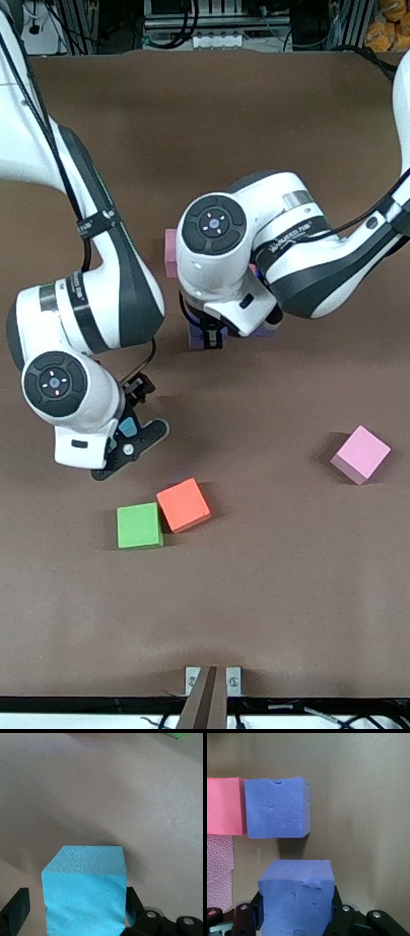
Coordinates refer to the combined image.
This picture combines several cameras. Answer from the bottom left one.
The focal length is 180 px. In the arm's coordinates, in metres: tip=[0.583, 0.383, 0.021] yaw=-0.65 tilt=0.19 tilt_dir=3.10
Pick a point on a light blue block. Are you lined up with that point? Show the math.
Light blue block: at (85, 893)
Where the gripper would land: (77, 891)
Offset right in the picture: about 0.016 m
Offset up in the picture: about 0.030 m
Picture right, in the arm's axes = (cos(yaw), sin(yaw)) = (cos(-0.65), sin(-0.65)) = (0.796, -0.605)
Picture up, in the arm's axes = (-sin(yaw), cos(yaw)) = (0.605, 0.796)
Move = offset right * picture right + offset up * picture up = 0.016 * (0.796, -0.605) + 0.030 * (0.605, 0.796) = (0.031, 0.014) m
Target = tip + move = (0.583, 0.383) + (0.031, 0.014) = (0.614, 0.397) m
Distance to move = sqrt(0.031^2 + 0.014^2) = 0.034 m
Lined up (within 0.02 m)? 0.034 >= 0.02, so no
